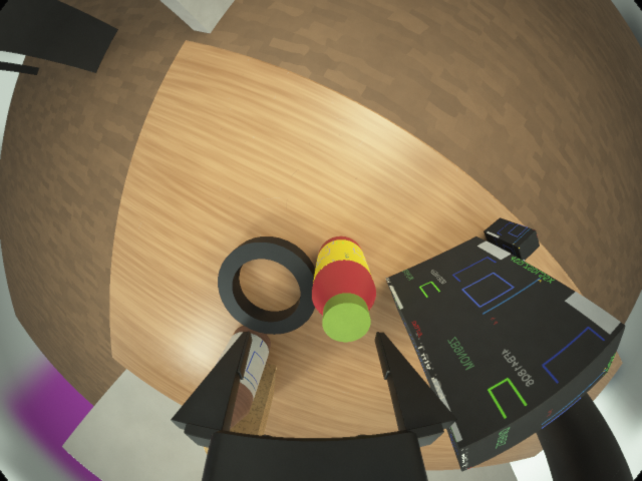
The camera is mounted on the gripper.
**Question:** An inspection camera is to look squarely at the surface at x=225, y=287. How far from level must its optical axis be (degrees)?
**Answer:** 90

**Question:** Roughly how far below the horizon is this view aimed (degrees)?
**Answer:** 74

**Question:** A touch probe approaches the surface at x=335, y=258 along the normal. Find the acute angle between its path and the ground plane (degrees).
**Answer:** 0

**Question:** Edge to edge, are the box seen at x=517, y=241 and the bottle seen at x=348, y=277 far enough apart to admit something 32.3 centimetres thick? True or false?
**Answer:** false

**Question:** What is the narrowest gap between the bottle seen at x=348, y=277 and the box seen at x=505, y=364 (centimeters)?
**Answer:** 3.2

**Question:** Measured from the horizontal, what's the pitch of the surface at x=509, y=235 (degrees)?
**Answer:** 90

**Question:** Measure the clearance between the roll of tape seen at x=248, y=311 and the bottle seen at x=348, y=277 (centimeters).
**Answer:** 0.6

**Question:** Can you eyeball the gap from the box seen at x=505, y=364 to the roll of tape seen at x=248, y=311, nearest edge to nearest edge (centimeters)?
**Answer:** 7.5

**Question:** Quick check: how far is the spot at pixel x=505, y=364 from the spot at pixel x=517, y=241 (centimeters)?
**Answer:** 14.6

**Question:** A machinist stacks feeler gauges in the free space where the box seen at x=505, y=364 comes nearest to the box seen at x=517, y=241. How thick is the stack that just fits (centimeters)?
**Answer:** 1.1

